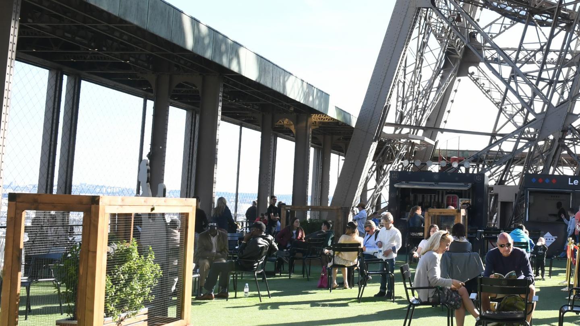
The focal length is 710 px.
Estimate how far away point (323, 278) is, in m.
12.953
